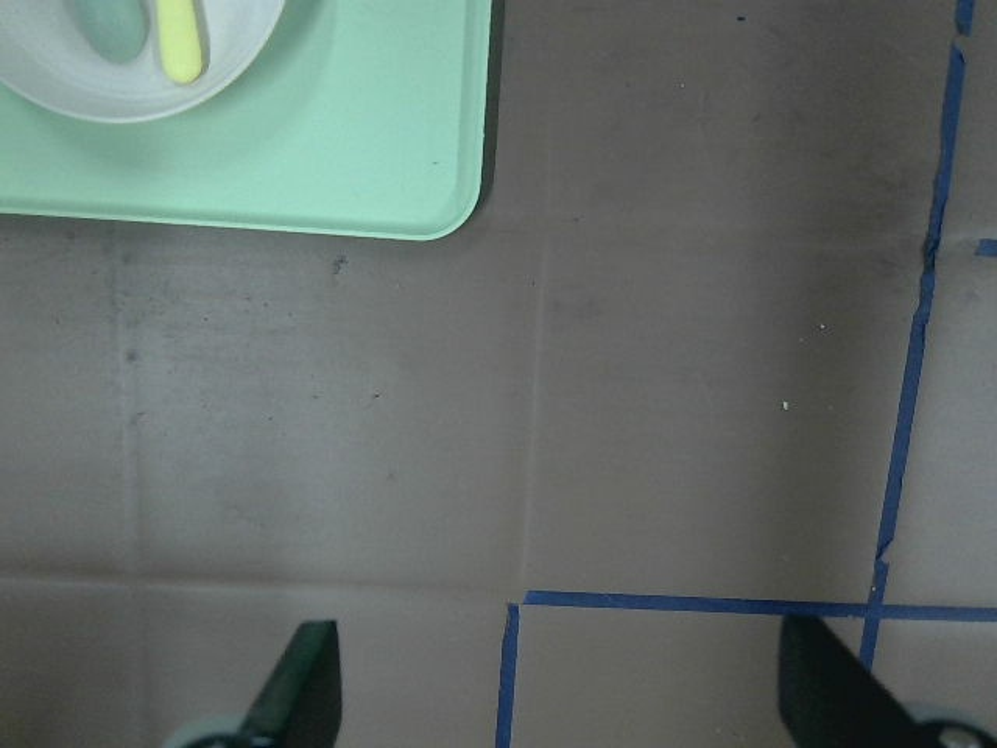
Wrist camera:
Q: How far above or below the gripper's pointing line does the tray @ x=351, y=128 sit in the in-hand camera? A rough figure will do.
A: Up by 172 mm.
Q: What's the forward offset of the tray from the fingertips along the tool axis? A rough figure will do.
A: 269 mm.
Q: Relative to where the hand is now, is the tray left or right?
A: Left.
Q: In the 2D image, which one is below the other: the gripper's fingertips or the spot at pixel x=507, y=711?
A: The spot at pixel x=507, y=711.
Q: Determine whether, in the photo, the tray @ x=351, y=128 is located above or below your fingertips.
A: Above.
